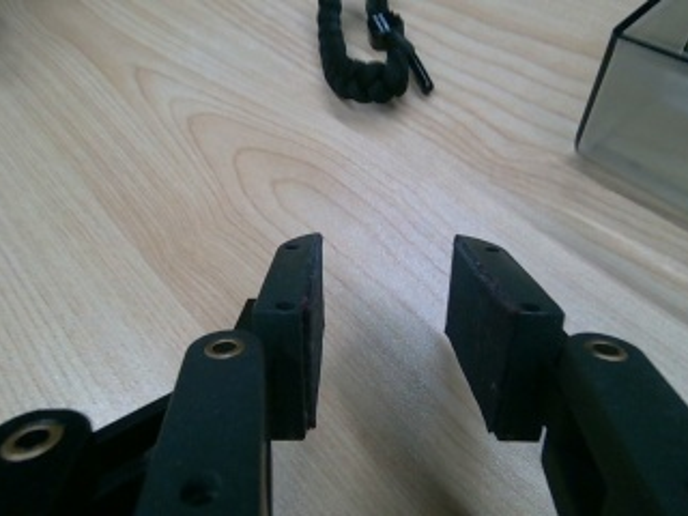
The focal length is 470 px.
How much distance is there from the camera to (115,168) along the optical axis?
0.165m

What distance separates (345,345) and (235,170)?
7.4cm

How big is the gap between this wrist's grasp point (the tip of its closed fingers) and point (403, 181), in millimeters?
45

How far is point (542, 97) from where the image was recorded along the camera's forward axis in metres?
0.159

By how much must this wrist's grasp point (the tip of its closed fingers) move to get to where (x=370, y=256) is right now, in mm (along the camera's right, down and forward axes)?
(-3, -7, 19)

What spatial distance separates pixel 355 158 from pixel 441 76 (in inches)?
1.99

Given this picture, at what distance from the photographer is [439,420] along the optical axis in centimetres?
10.5

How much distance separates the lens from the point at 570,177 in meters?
0.138

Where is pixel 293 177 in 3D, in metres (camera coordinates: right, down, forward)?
(-0.016, -0.026, 0.152)

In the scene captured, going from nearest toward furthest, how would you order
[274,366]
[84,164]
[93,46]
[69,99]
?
1. [274,366]
2. [84,164]
3. [69,99]
4. [93,46]

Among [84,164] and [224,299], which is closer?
[224,299]

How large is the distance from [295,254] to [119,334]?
68 millimetres

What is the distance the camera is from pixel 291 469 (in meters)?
0.102

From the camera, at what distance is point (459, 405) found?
10.6 cm

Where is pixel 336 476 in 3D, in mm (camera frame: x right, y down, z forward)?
(-2, 47, 101)

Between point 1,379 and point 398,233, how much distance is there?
114 mm

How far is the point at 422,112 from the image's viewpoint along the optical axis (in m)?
0.162

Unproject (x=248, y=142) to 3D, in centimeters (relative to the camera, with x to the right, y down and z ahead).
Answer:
(-3.3, -4.0, 16.4)

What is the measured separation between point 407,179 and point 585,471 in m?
0.101

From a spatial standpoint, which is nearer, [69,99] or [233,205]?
[233,205]

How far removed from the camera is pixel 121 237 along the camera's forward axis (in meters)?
0.147

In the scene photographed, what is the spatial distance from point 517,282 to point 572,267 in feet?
0.180

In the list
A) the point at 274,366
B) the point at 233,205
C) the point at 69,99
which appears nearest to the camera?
the point at 274,366

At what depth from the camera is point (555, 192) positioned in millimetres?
136

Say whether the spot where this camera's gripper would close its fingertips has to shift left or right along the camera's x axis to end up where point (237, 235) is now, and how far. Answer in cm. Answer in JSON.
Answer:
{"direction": "left", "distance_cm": 4.2}

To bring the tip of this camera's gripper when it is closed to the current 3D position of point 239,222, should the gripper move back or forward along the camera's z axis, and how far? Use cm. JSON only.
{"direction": "forward", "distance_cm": 3.2}

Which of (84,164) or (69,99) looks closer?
(84,164)
